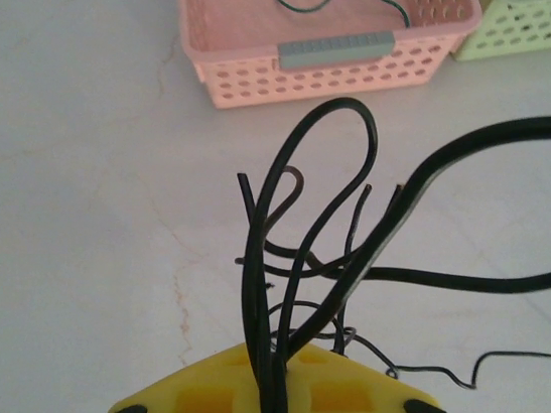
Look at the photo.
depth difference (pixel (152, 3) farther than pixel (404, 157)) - 2.1 inches
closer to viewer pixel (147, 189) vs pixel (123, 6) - pixel (147, 189)
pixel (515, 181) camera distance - 12.8 inches
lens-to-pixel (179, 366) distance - 11.3 inches
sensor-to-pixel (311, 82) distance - 12.6 inches
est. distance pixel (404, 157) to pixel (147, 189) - 8.5 inches
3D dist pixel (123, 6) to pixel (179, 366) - 13.3 inches
